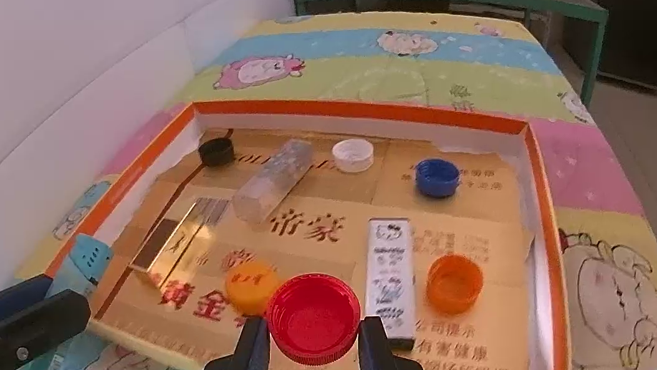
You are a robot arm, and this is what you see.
Operator: If the white cap at column 353, row 153 gets picked up only if it is not closer to the camera than the red cap at column 315, row 314, does the white cap at column 353, row 153 get picked up?
A. no
B. yes
Robot: B
Operator: If you slide a card upward over the picture from the bottom, which of the red cap at column 315, row 314 or the white cap at column 353, row 153 disappears later?
A. the red cap
B. the white cap
Robot: B
